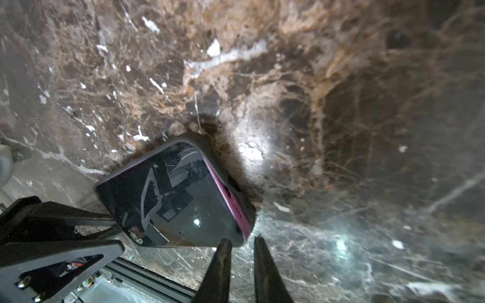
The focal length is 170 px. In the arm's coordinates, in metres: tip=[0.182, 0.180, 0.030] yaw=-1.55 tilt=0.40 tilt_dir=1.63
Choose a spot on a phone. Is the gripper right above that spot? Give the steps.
Phone: pixel (170, 194)
Going straight down, the gripper lands at: (245, 236)
Offset right in the picture ≈ -0.054 m
Offset up in the picture ≈ 0.012 m
Picture right, in the arm's axes = (cos(yaw), sin(yaw)) = (cos(-1.55), sin(-1.55)) = (0.021, -1.000)
Picture up, in the arm's axes = (-sin(yaw), cos(yaw)) = (1.000, 0.021)
Move = offset right · picture right + offset up · picture up = -0.054 · (0.021, -1.000) + 0.012 · (1.000, 0.021) = (0.011, 0.054) m
Target = tip + move = (0.182, 0.180) + (0.011, 0.054) = (0.193, 0.234) m
Distance to move = √(0.011² + 0.054²) = 0.055 m
Lined up (within 0.02 m)? 0.055 ≥ 0.02, so no
